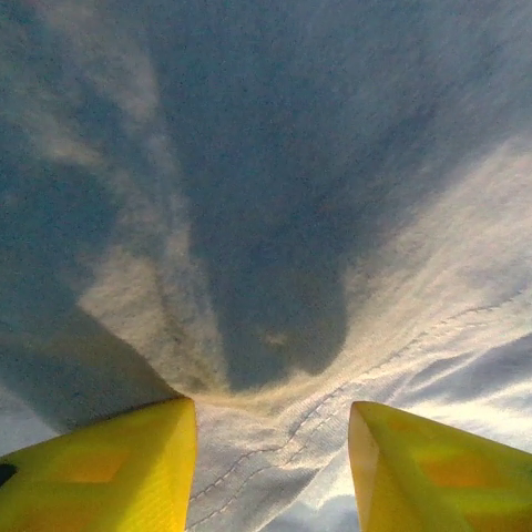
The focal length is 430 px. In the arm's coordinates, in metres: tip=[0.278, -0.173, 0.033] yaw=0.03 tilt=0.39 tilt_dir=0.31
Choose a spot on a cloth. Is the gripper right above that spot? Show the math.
Cloth: pixel (279, 215)
Where the gripper would land: (264, 409)
Gap right in the picture ≈ 0.001 m
Gap up in the picture ≈ 0.046 m
Picture right, in the arm's axes = (cos(yaw), sin(yaw)) = (cos(0.03), sin(0.03)) = (1.000, 0.030)
Picture up, in the arm's axes = (-sin(yaw), cos(yaw)) = (-0.030, 1.000)
Move = gap right * picture right + gap up * picture up = 0.001 * (1.000, 0.030) + 0.046 * (-0.030, 1.000) = (0.000, 0.046) m
Goal = tip + move = (0.278, -0.173) + (0.000, 0.046) = (0.278, -0.127) m
Distance to move = sqrt(0.000^2 + 0.046^2) = 0.046 m
Lined up (within 0.02 m)? 0.046 >= 0.02, so no
